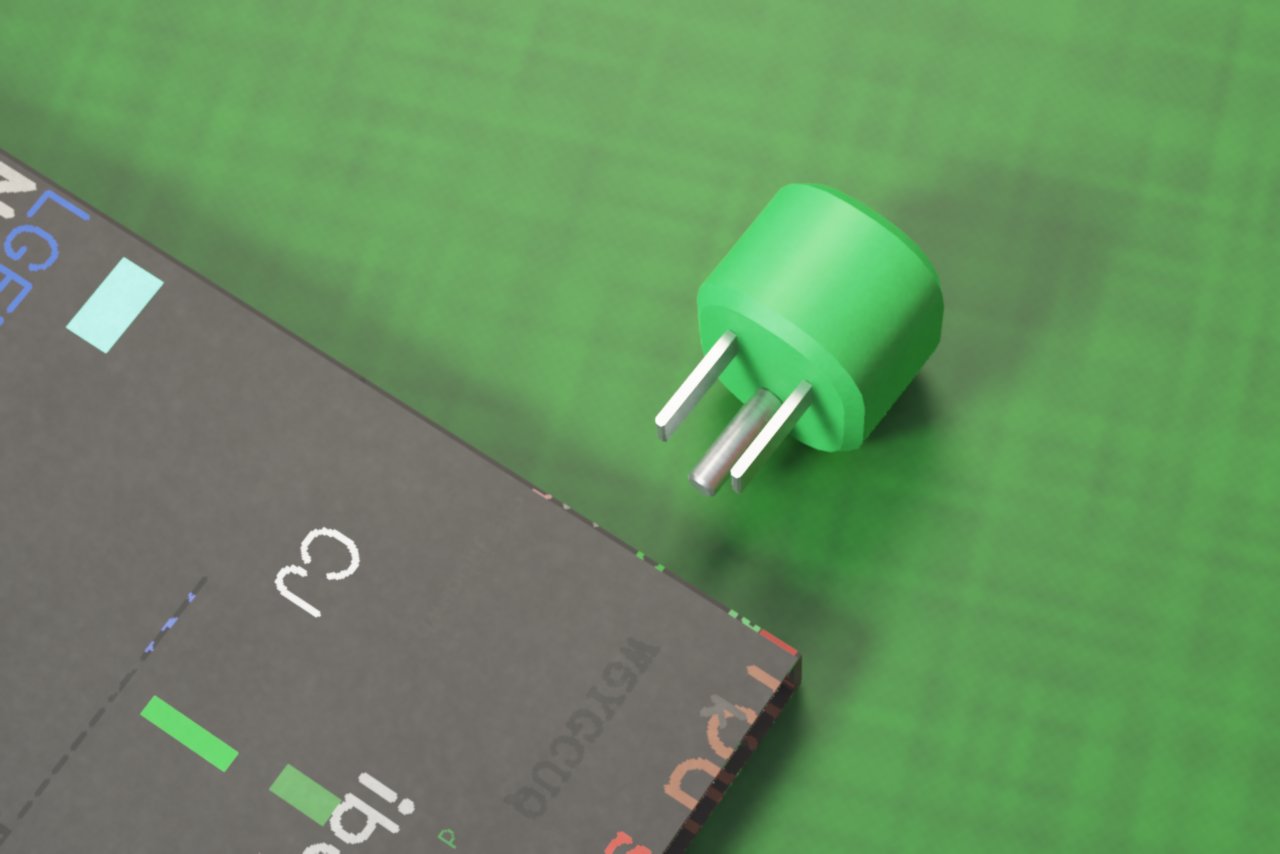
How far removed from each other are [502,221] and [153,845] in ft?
0.35

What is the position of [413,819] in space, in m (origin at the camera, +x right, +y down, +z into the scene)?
(-0.030, 0.052, 0.377)

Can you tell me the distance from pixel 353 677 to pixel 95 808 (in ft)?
0.13

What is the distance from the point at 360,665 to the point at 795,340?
0.241ft

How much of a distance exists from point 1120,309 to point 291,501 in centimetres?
12.3

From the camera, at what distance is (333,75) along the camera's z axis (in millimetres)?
437

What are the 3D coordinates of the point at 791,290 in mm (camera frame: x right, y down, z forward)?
(20, -18, 380)

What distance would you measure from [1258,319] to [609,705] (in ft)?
0.37

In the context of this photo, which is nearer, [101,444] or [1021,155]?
[101,444]

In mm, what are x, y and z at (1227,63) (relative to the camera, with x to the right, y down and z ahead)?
(89, -55, 430)

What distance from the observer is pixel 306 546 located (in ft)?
1.29

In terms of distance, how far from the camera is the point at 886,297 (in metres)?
0.38

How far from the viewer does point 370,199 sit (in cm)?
42.9

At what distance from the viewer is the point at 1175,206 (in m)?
0.42

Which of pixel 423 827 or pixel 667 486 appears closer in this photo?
pixel 423 827

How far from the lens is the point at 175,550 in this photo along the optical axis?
1.291 feet

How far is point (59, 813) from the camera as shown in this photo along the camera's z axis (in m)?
0.38

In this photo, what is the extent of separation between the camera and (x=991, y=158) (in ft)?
1.40

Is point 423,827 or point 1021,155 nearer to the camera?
point 423,827

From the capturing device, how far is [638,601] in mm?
387

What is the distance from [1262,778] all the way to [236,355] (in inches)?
6.08
